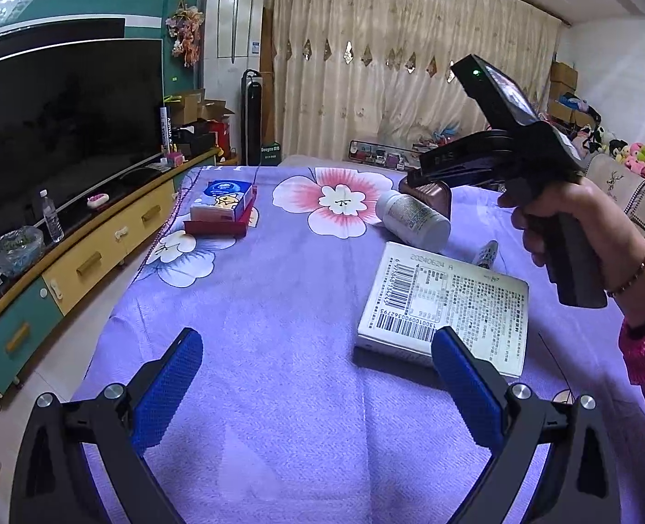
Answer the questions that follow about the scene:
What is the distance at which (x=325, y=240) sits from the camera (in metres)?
0.292

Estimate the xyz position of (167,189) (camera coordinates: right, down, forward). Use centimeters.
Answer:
(-91.9, -42.5, 145.3)

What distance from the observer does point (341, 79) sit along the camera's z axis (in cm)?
228.9

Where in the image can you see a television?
(55, 136)

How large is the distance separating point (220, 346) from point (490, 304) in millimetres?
185

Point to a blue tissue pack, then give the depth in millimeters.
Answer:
(225, 202), 280 millimeters

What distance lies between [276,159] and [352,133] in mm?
814

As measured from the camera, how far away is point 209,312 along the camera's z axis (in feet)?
0.662

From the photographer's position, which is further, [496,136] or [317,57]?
[317,57]

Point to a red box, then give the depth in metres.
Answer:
(220,227), 0.280 metres

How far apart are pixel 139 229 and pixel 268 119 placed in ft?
5.609

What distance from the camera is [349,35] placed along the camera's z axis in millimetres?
2012

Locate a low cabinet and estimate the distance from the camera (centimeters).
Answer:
(87,264), 96.1 centimeters

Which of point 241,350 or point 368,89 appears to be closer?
point 241,350

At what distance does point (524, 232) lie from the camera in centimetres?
18.4

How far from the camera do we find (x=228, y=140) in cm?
210.0

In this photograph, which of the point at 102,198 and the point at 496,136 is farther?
the point at 102,198

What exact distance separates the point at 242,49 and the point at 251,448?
264.4 centimetres

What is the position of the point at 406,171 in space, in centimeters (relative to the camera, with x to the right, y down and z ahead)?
(73.3, -77.5, 228.2)

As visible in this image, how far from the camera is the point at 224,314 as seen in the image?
7.93 inches

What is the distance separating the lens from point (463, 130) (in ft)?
7.818

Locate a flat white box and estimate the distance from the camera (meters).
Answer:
[445, 305], 0.167 meters
